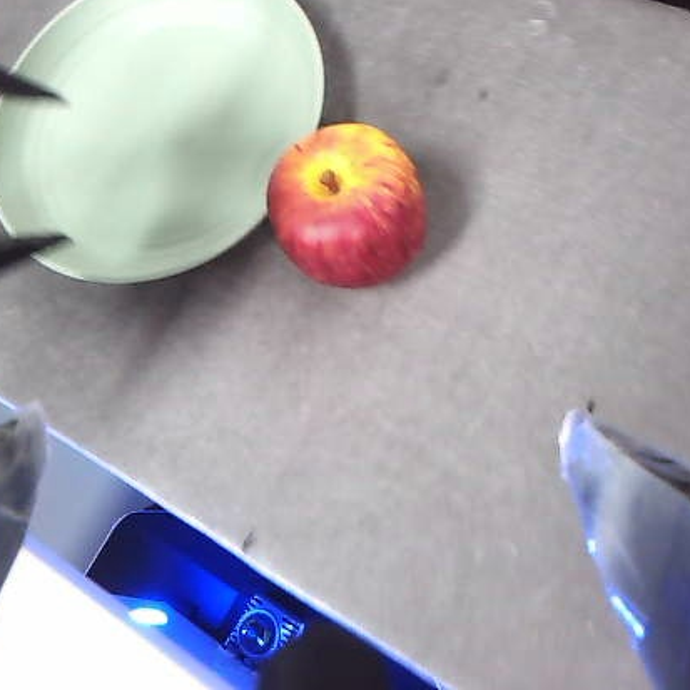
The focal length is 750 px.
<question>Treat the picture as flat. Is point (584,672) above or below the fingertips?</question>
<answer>Below</answer>
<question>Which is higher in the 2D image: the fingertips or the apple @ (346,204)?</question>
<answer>The apple @ (346,204)</answer>
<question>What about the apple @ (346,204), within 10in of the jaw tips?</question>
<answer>Yes</answer>
